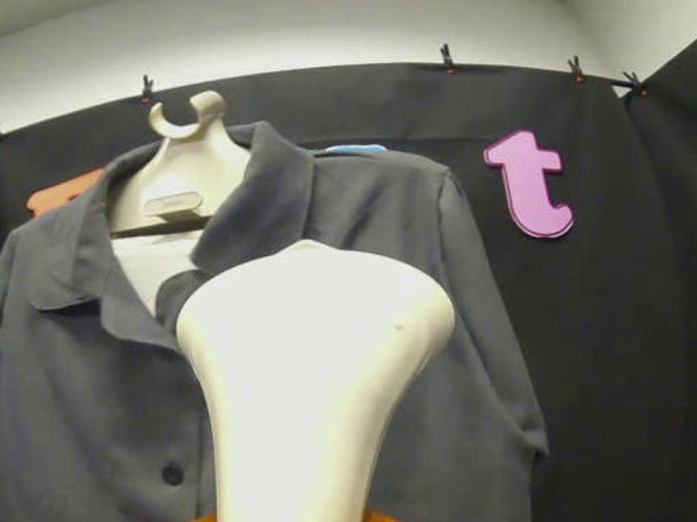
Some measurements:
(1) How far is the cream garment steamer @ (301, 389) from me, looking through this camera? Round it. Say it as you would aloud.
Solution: twelve centimetres
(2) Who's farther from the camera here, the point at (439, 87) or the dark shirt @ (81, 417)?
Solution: the point at (439, 87)
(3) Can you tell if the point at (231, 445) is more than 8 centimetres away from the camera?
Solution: yes
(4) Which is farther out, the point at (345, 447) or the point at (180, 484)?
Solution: the point at (180, 484)
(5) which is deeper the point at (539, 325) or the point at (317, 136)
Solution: the point at (317, 136)
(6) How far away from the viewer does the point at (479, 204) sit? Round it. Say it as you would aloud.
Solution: ninety-seven centimetres
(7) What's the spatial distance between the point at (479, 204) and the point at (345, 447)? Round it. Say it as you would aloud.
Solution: ninety-three centimetres
